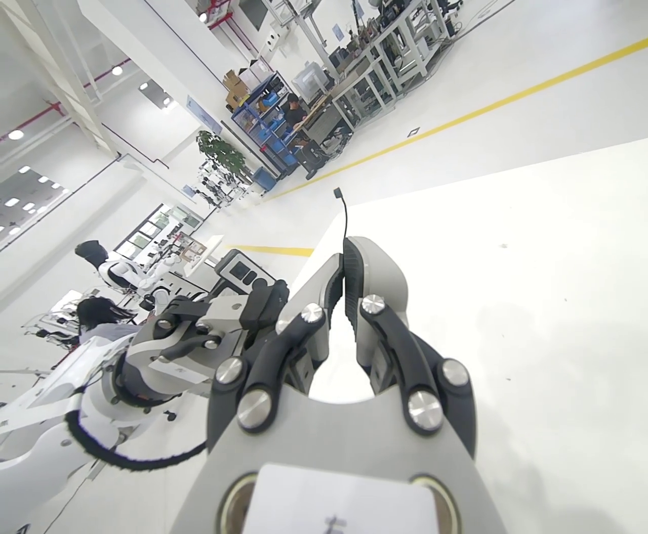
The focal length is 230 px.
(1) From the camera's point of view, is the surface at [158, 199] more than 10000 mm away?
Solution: nope
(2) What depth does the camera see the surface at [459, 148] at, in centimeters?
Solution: The camera is 177.4 cm from the surface at [459, 148].
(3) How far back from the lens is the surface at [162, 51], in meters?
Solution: 3.479 m.
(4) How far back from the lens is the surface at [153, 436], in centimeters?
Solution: It's roughly 193.8 cm from the lens.
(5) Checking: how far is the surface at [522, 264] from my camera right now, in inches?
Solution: Depth: 11.9 in.
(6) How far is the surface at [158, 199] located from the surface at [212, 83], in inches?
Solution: Approximately 137.9 in.
